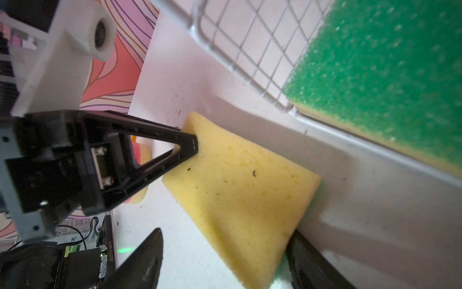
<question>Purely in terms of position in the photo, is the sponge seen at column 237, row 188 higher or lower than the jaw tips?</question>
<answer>In the photo, the sponge seen at column 237, row 188 appears higher than the jaw tips.</answer>
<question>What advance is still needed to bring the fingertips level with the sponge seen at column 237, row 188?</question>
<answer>Something like 2.8 cm.</answer>
